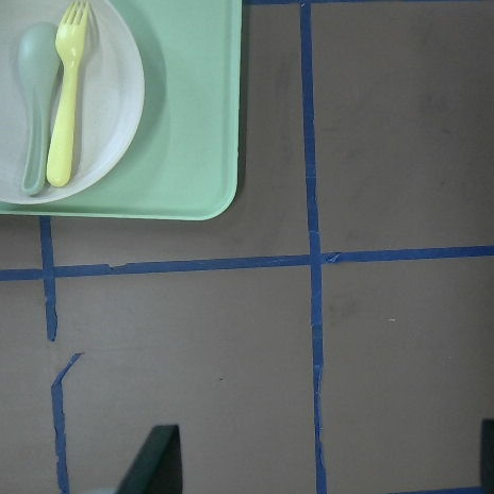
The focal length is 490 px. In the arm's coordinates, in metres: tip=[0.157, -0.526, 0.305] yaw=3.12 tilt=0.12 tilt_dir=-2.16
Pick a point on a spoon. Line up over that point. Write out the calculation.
Spoon: pixel (38, 58)
Going straight down, the gripper lands at: (285, 316)
Gap right in the image: about -0.212 m
Gap up in the image: about 0.236 m
Image right, in the arm's axes = (cos(yaw), sin(yaw)) = (cos(3.12), sin(3.12)) = (-1.000, 0.022)
Image up, in the arm's axes = (-sin(yaw), cos(yaw)) = (-0.022, -1.000)
Move = gap right * image right + gap up * image up = -0.212 * (-1.000, 0.022) + 0.236 * (-0.022, -1.000) = (0.207, -0.241) m
Goal = tip + move = (0.157, -0.526) + (0.207, -0.241) = (0.364, -0.767) m
Distance to move = sqrt(0.207^2 + (-0.241)^2) = 0.318 m
Already lined up (within 0.02 m)? 0.318 >= 0.02, so no
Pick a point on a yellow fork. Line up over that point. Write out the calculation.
Yellow fork: pixel (71, 30)
Going straight down, the gripper lands at: (285, 316)
Gap right in the image: about -0.179 m
Gap up in the image: about 0.254 m
Image right, in the arm's axes = (cos(yaw), sin(yaw)) = (cos(3.12), sin(3.12)) = (-1.000, 0.022)
Image up, in the arm's axes = (-sin(yaw), cos(yaw)) = (-0.022, -1.000)
Move = gap right * image right + gap up * image up = -0.179 * (-1.000, 0.022) + 0.254 * (-0.022, -1.000) = (0.173, -0.258) m
Goal = tip + move = (0.157, -0.526) + (0.173, -0.258) = (0.330, -0.784) m
Distance to move = sqrt(0.173^2 + (-0.258)^2) = 0.311 m
Already lined up (within 0.02 m)? 0.311 >= 0.02, so no
